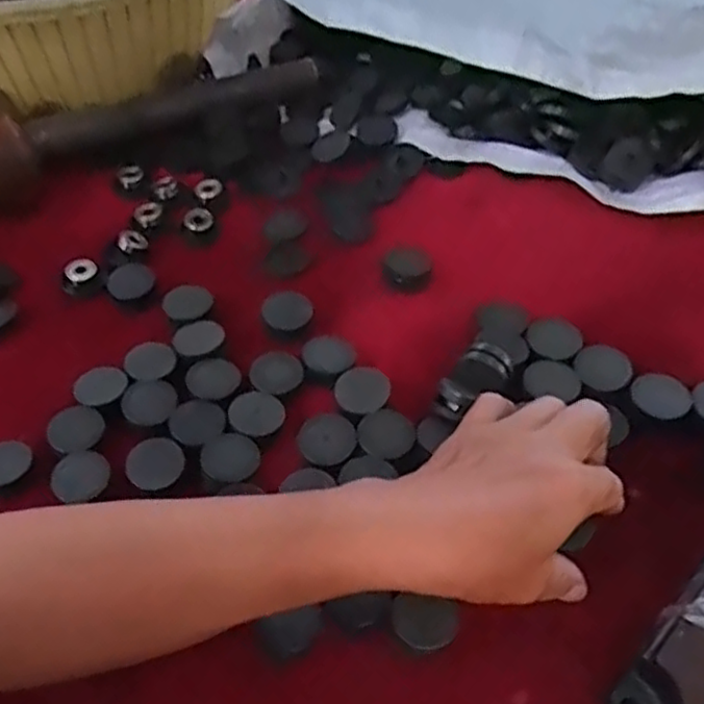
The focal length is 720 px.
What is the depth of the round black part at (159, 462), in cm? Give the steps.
Edges: (124, 464), (185, 464)
True span ≈ 3.5 cm
Span in the image = 185 − 124 = 61 px
Distance from the camera = focal length × true span ÷ span in the image = 720 × 3.5 ÷ 61 = 41.3 cm
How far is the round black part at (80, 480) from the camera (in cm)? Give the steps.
Edges: (50, 477), (110, 477)
True span ≈ 3.4 cm
Span in the image = 110 − 50 = 60 px
Distance from the camera = focal length × true span ÷ span in the image = 720 × 3.4 ÷ 60 = 40.8 cm
